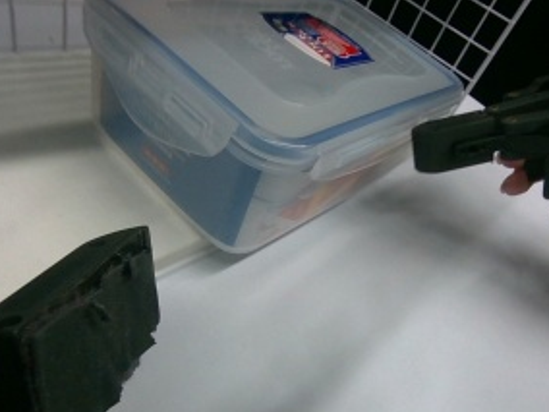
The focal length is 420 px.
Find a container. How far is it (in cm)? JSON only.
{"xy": [269, 93], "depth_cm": 16.9}
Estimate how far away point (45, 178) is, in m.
0.182
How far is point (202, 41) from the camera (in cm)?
17.5
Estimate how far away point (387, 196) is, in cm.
30.1
